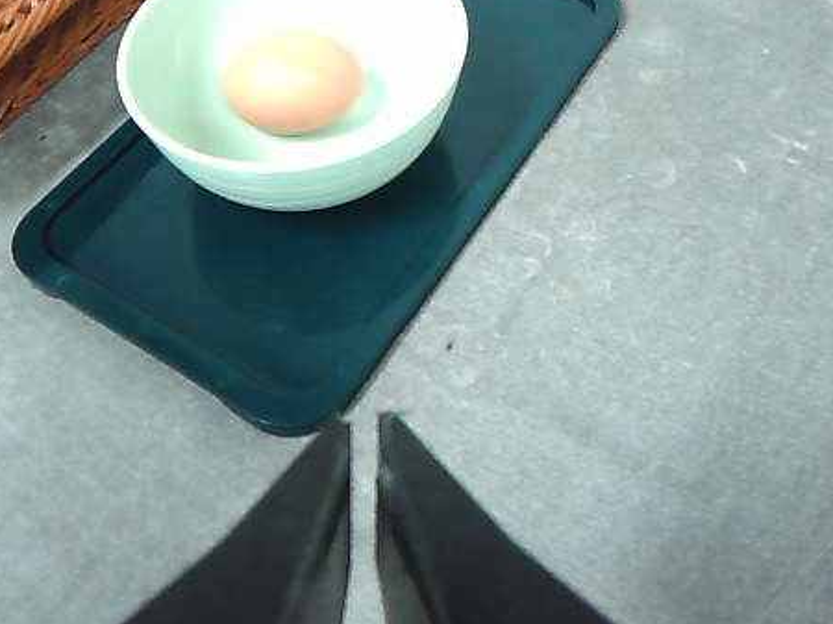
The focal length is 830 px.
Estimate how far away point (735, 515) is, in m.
0.27
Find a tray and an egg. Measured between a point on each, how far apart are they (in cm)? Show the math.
Tray: at (278, 310), depth ~ 32.1 cm
Egg: at (291, 82), depth ~ 33.7 cm
Difference across the image ~ 9.1 cm
Depth difference = 33.7 - 32.1 = 1.6 cm
Total distance = sqrt(difference across the image**2 + depth difference**2) = sqrt(9.1**2 + 1.6**2) = 9.2 cm
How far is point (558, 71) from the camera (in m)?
0.38
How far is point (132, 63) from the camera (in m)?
0.32
